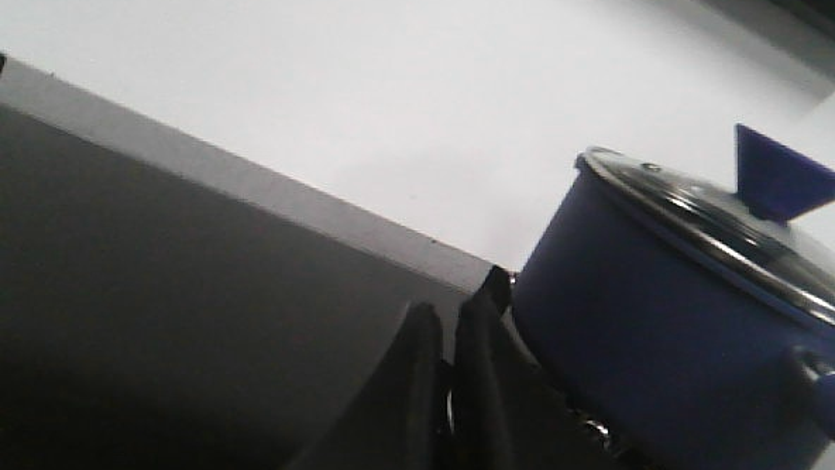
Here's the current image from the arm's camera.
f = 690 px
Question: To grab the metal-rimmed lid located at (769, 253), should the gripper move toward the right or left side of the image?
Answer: Right

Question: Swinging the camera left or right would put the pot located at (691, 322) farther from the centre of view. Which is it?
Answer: Left

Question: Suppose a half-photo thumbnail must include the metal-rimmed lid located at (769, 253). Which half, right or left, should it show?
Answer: Right

